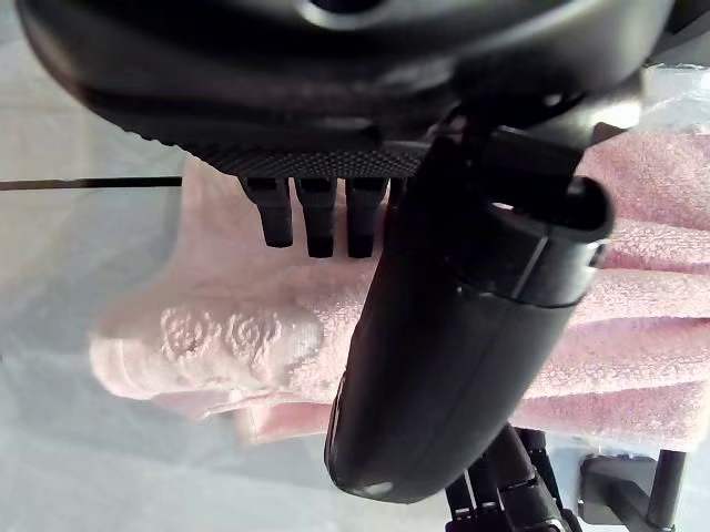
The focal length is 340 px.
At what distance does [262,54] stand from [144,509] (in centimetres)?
40.5

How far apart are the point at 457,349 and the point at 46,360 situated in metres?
0.385

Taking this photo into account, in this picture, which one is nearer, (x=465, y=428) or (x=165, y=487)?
(x=465, y=428)

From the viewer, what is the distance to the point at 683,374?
6.16 inches

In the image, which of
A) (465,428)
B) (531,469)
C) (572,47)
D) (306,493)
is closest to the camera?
(572,47)

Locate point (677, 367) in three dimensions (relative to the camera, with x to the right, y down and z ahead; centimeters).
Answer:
(14.3, 4.0, 15.6)

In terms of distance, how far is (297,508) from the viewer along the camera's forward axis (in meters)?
0.288

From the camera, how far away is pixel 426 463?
0.230 ft

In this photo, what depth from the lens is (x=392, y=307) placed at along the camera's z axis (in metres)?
0.061

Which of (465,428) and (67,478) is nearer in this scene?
(465,428)

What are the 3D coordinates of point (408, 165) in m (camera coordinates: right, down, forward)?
(0.008, -0.025, 0.072)

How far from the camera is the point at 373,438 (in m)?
0.071

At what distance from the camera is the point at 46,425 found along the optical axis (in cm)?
30.4

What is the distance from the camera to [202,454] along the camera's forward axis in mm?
291

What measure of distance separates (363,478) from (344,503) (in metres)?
0.249

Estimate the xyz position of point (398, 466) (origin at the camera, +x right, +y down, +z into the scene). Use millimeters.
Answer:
(6, 39, 71)

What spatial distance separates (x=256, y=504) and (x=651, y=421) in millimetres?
298

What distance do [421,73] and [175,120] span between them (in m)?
0.038

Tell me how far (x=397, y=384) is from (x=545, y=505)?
16.2 centimetres

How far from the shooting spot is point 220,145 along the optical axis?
62mm

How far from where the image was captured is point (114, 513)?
1.024ft

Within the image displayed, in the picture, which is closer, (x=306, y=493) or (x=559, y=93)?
(x=559, y=93)

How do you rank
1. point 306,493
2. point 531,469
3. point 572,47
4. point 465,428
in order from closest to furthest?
point 572,47 → point 465,428 → point 531,469 → point 306,493
